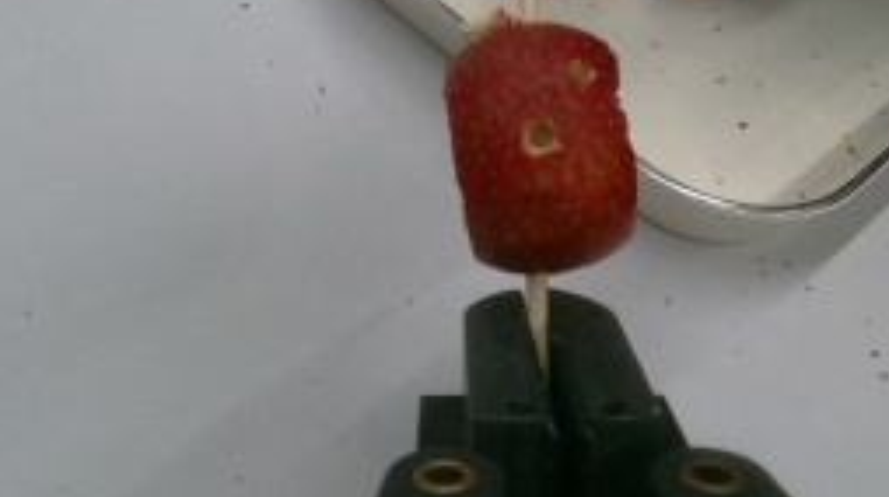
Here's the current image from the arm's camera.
At full length, the red cored fruit at (540, 127) measures close to 3 centimetres.
In this image, the depth of the white tray is roughly 19 centimetres.
For the red cored fruit at (540, 127), the width is 2 centimetres.
The camera sees the red cored fruit at (540, 127) at a depth of 8 centimetres.
